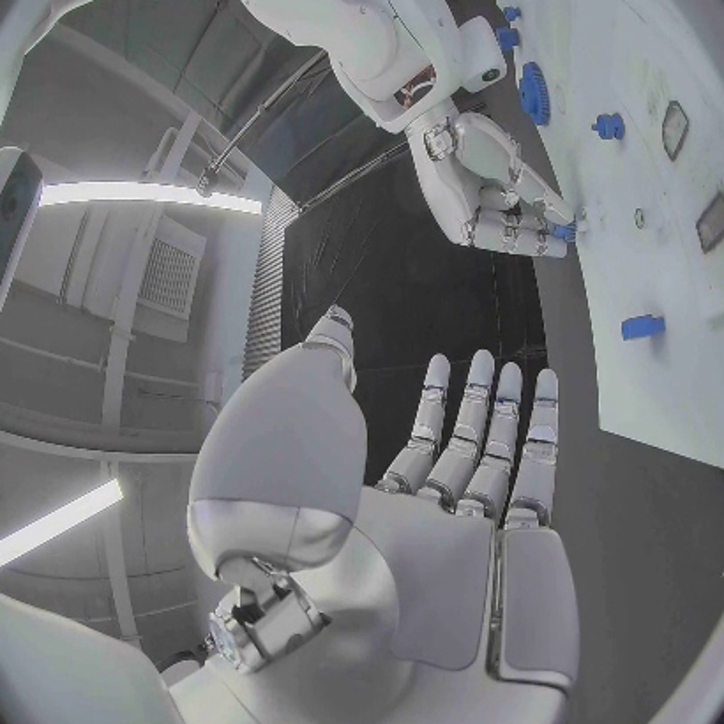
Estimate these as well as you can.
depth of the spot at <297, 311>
129.5 centimetres
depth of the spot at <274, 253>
153.1 centimetres
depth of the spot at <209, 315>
202.0 centimetres
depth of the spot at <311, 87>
79.3 centimetres
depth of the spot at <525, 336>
55.9 centimetres
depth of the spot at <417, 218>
82.2 centimetres
